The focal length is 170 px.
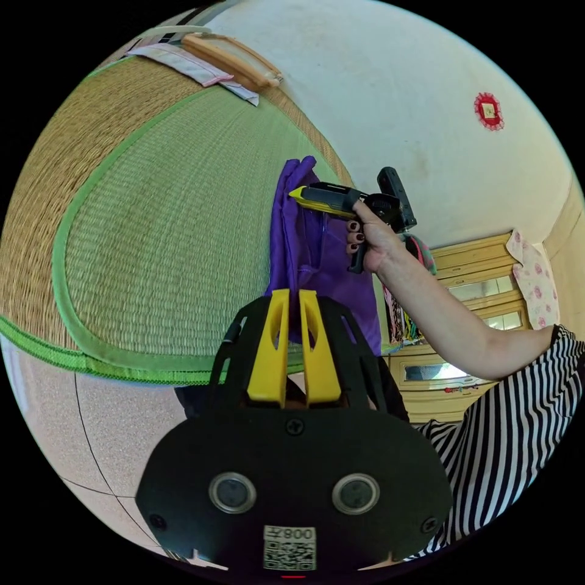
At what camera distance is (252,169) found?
0.860ft

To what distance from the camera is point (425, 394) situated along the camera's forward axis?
1426mm

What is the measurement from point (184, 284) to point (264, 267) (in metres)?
0.121

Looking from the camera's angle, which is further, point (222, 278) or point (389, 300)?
point (389, 300)

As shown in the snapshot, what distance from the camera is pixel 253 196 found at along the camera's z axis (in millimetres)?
255

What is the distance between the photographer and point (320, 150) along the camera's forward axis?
2.008 ft

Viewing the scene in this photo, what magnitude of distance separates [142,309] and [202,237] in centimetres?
10.4

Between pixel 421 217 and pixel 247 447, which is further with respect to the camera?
pixel 421 217

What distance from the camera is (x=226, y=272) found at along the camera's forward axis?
0.193 metres

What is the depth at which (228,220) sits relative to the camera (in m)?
0.208

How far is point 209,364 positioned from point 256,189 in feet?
0.922

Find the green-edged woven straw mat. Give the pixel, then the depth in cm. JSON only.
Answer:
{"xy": [152, 244], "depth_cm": 12.7}

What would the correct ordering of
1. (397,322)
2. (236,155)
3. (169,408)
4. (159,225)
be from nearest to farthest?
(159,225)
(236,155)
(169,408)
(397,322)

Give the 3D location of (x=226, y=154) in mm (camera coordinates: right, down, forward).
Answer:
(-115, -244, 215)

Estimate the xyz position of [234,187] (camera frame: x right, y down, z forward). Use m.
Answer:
(-0.093, -0.172, 0.223)

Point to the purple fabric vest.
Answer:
(317,268)

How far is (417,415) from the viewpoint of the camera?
4.618 ft

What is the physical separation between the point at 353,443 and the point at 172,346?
0.159 meters

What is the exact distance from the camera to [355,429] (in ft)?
0.147
